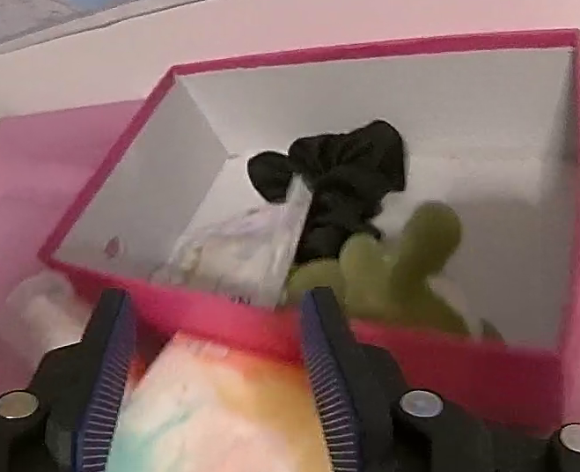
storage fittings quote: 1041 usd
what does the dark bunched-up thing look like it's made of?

soft fabric

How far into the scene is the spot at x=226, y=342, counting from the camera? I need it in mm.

230 millimetres

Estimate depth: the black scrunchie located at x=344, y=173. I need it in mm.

283 millimetres

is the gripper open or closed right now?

it's open

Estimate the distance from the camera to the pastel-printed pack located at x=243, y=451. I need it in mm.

191 millimetres

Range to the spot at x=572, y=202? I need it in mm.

260 millimetres

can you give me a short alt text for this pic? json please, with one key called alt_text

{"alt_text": "an open gripper in front of a pink-edged white box with a black scrunchie and a green object inside"}

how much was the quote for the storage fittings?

the quote was 1041 usd.

